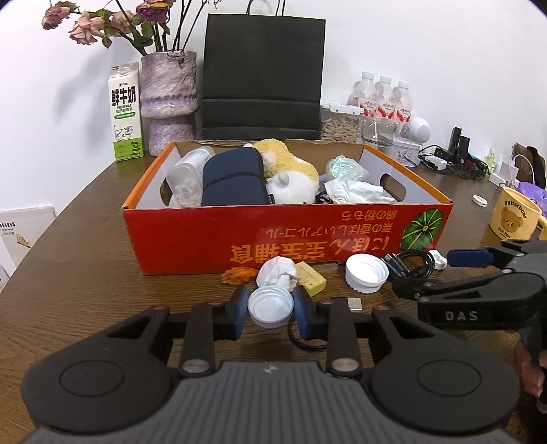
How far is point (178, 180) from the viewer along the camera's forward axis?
291 millimetres

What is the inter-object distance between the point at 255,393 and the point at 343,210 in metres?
0.176

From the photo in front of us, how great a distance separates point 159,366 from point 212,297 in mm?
152

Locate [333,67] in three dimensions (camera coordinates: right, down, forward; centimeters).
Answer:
(16.2, -42.3, 55.7)

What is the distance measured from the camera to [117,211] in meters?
0.316

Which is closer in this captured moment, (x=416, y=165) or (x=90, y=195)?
(x=90, y=195)

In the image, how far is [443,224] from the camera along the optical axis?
241mm

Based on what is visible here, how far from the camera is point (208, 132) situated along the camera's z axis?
1.667ft

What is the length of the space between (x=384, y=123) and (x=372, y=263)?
1.670 ft

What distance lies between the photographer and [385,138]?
1.841 feet

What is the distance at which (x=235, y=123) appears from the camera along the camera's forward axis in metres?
0.507

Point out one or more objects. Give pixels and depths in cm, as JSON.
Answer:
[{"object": "small round white plastic cap", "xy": [269, 306], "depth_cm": 12.7}, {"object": "brown wooden table", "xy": [79, 259], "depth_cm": 22.7}]

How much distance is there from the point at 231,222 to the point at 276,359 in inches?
4.22

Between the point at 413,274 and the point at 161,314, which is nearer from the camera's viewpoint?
the point at 161,314

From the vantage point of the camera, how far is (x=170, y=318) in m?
0.090

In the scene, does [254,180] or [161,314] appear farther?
[254,180]

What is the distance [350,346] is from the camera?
6.8cm

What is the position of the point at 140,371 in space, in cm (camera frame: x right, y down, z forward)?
(-3.3, 3.6, 5.1)
